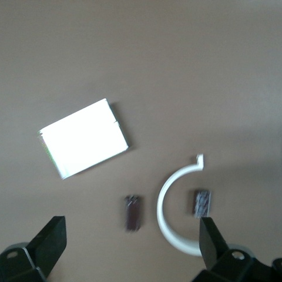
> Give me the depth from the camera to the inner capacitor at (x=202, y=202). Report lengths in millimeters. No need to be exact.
405 mm.
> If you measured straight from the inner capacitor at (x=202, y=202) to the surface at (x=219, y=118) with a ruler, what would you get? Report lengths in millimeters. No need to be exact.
160 mm.
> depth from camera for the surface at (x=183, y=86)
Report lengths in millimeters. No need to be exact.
431 mm.
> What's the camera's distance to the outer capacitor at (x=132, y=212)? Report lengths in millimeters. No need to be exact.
425 mm.
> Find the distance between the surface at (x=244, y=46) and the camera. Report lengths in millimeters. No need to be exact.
420 mm.
